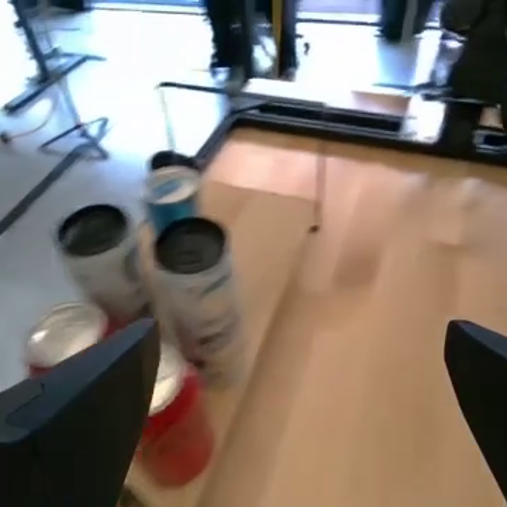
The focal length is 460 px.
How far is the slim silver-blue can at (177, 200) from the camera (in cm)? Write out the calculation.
True size ≈ 4.1 cm
Edges: (147, 200), (196, 200)
Size in the image = 196 − 147 = 49 px
Depth = focal length × true size / size in the image = 460 × 4.1 / 49 = 38.5 cm
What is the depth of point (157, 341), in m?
0.10
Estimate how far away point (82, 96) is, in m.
2.65
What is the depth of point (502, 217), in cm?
60.5
